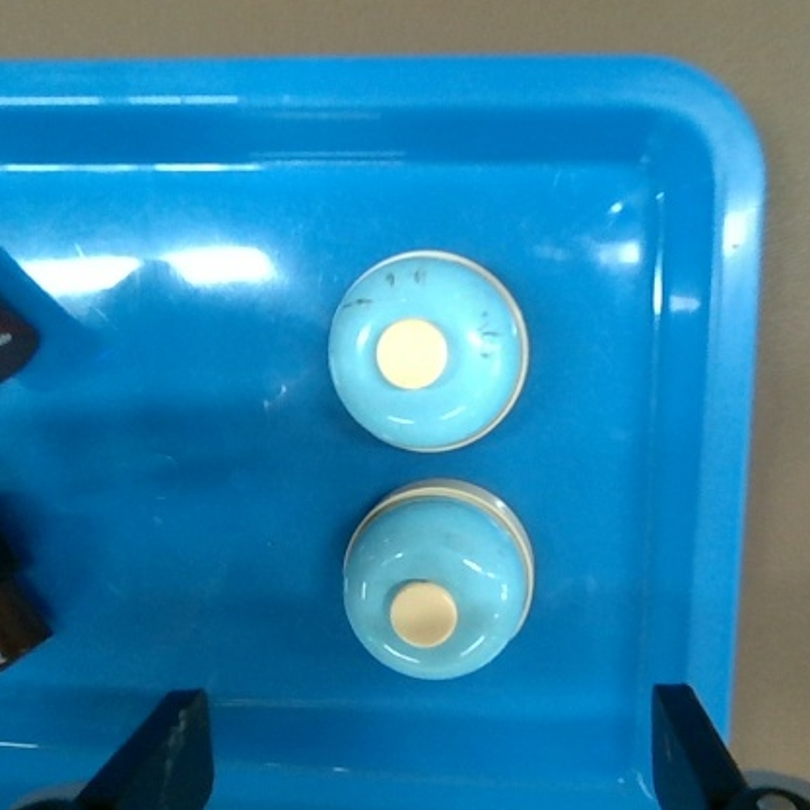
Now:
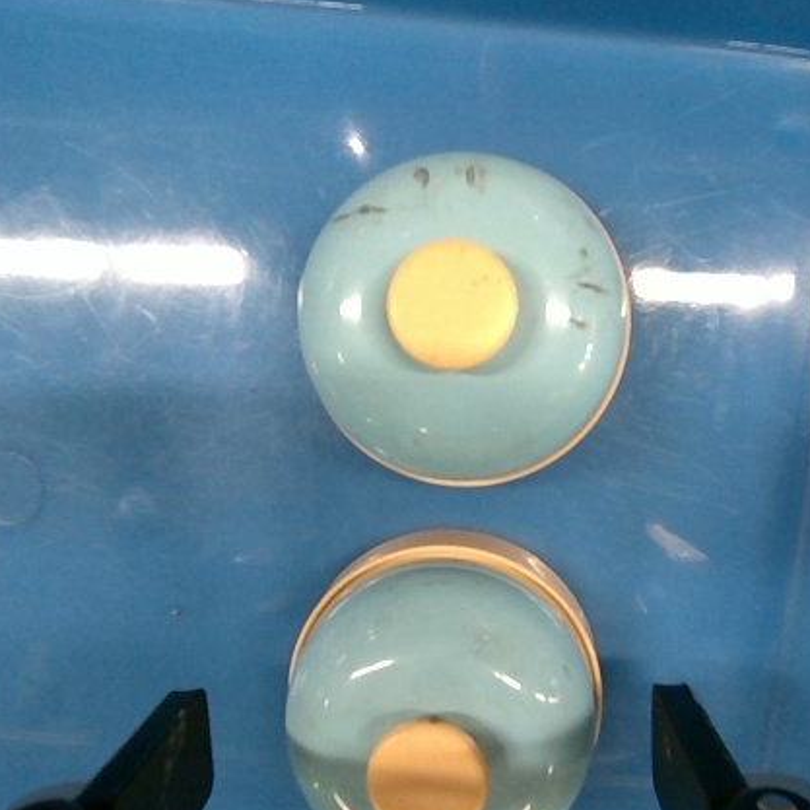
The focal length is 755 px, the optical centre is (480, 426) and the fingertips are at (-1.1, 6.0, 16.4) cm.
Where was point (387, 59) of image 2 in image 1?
[368, 191]
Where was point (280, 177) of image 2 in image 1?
[309, 270]
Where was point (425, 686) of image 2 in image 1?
[418, 565]
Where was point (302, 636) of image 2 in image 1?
[348, 549]
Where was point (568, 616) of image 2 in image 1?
[503, 523]
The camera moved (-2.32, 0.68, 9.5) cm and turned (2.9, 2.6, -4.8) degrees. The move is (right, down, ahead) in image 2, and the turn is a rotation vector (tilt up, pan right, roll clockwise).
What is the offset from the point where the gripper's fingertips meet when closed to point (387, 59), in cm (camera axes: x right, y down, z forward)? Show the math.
Same point in image 1: (368, 191)
Lens distortion: small
With the camera's turn undone = (368, 191) rotated by (-2.9, -2.6, 4.8) degrees = (353, 221)
Shift in y = 221 - 59 = 162 px
Pixels from centre = 221 - 426 = -205 px
Depth = (focal length · move down - pixels from centre · move ahead) / shift = (755 · 0.68 - (-205) · 9.5) / 162 = (513.4 - (-1947.5)) / 162 = 2460.9 / 162 = 15.2 cm
Right of the camera = (x - centre x) · depth / focal length = (387 - 480) · 15.2 / 755 = -1.9 cm
Down from the camera = (y - centre y) · depth / focal length = (59 - 426) · 15.2 / 755 = -7.4 cm
Offset = (right, down, depth) - fingertips = (-1.9, -7.4, 15.2) - (-1.1, 6.0, 16.4) = (-0.8, -13.4, -1.2) cm
Would the fingertips close on that exact spot? no
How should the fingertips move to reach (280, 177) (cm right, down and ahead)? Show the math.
Same point in image 1: (309, 270)
Lens distortion: small
With the camera's turn undone = (309, 270) rotated by (-2.9, -2.6, 4.8) degrees = (287, 293)
Shift in y = 293 - 177 = 116 px
Pixels from centre = 293 - 426 = -133 px
Depth = (focal length · move down - pixels from centre · move ahead) / shift = (755 · 0.68 - (-133) · 9.5) / 116 = (513.4 - (-1263.5)) / 116 = 1776.9 / 116 = 15.3 cm
Right of the camera = (x - centre x) · depth / focal length = (280 - 480) · 15.3 / 755 = -4.1 cm
Down from the camera = (y - centre y) · depth / focal length = (177 - 426) · 15.3 / 755 = -5.0 cm
Offset = (right, down, depth) - fingertips = (-4.1, -5.0, 15.3) - (-1.1, 6.0, 16.4) = (-3.0, -11.0, -1.1) cm
Would the fingertips close on that exact spot? no
